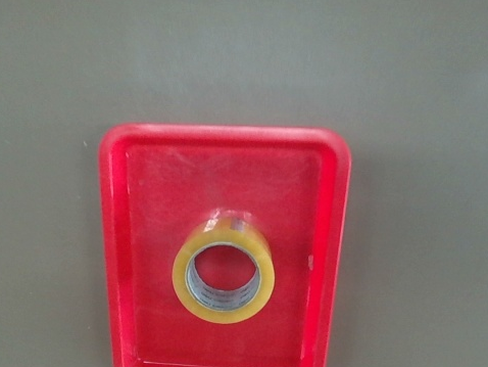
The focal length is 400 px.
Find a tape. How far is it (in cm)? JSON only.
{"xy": [184, 277], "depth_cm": 43.5}
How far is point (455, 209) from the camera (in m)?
0.44
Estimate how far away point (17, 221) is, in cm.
48.6
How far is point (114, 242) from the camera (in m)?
0.46
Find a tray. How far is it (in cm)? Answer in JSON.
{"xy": [153, 180], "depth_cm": 45.6}
